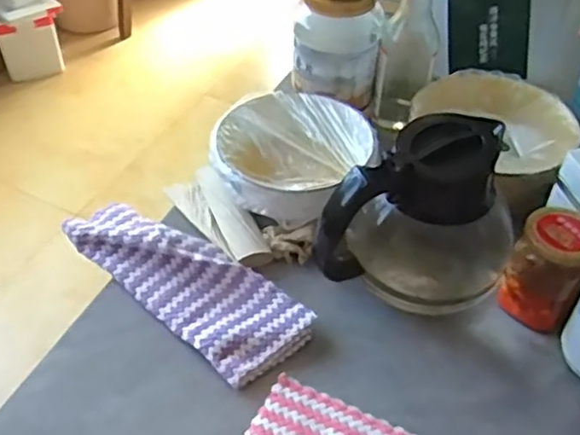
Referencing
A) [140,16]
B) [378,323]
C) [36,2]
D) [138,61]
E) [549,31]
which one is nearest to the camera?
[378,323]

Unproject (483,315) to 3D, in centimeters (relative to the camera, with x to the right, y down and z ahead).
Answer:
(18.7, 9.5, 65.1)

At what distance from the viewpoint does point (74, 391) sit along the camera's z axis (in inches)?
23.12

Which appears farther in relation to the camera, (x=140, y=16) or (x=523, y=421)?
(x=140, y=16)

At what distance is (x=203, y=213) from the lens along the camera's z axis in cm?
73.7

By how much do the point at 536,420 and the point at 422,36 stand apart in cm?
46.6

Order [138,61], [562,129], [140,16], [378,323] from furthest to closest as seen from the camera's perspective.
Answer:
[140,16], [138,61], [562,129], [378,323]

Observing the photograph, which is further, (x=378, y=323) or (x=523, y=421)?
(x=378, y=323)

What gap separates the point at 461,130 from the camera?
1.946 ft

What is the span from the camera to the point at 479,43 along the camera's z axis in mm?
855

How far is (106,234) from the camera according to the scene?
2.250 feet

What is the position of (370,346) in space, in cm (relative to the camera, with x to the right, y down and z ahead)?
(7.6, 12.3, 63.2)

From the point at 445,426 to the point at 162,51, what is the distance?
1698 millimetres

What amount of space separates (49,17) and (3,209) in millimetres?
603

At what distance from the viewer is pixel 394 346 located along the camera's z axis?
0.63m

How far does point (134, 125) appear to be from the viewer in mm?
1786

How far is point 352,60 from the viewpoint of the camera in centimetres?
79.6

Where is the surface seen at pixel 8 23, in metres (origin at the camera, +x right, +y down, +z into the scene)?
(-0.784, -0.540, 1.805)

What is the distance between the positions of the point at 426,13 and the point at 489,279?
1.073 feet

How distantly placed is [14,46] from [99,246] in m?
1.41

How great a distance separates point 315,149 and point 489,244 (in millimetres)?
205

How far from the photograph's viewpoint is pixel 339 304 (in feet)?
2.17

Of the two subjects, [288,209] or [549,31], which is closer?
[288,209]
